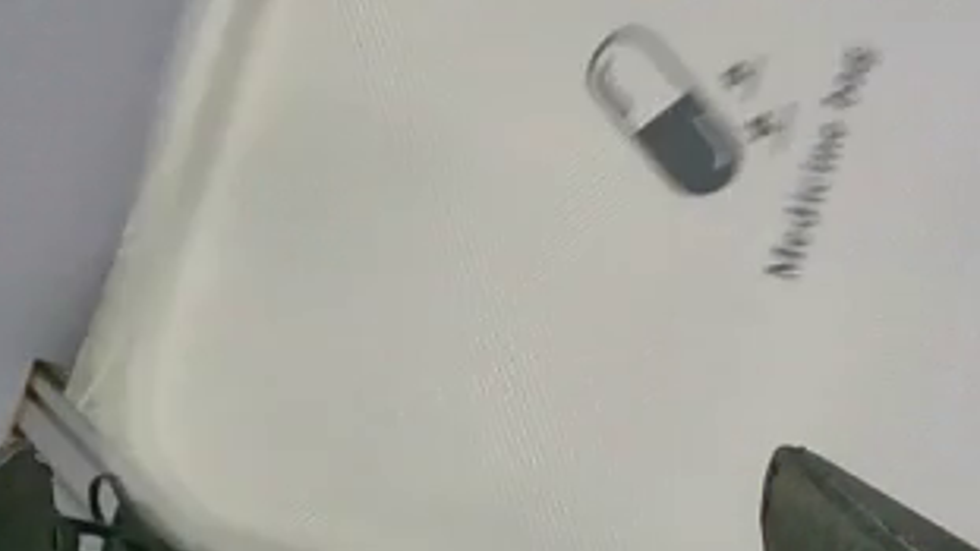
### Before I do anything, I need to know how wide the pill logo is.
2 cm

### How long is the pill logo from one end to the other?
4 cm

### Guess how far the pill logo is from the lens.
27 cm

